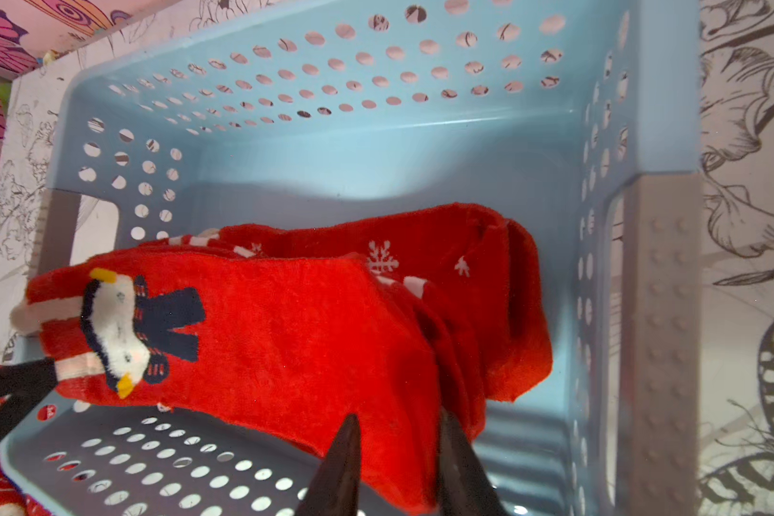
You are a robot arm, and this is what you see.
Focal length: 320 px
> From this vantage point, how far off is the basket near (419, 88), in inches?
Close to 6.1 inches.
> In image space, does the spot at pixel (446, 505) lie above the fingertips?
No.
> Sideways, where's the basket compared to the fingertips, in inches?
0.4 inches right or so.
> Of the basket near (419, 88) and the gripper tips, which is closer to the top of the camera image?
The basket near (419, 88) is nearer the top of the camera image than the gripper tips.
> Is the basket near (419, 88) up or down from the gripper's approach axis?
The gripper should go up.
